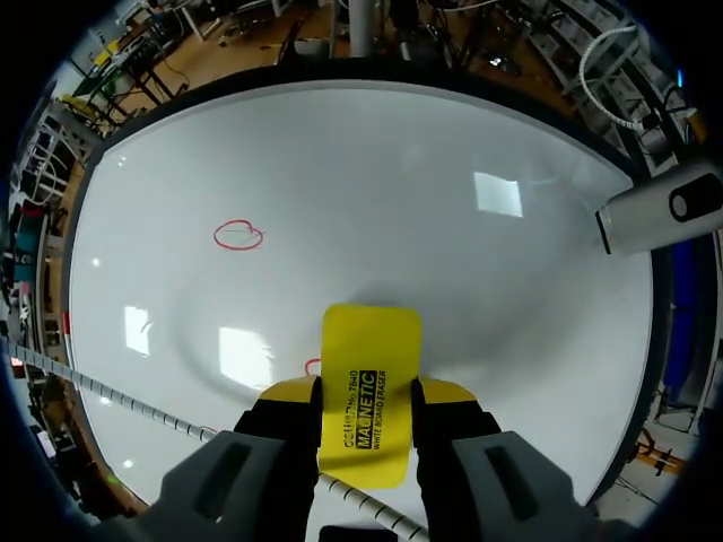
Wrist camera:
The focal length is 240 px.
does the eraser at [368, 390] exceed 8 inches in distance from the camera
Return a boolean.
false

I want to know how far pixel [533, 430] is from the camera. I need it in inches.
Around 5.2 inches.

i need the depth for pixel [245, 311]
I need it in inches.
Somewhere near 5.5 inches.

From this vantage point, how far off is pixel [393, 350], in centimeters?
Around 10.0 centimeters.

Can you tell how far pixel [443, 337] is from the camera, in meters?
Its depth is about 0.140 meters.

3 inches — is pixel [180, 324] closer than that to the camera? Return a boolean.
false

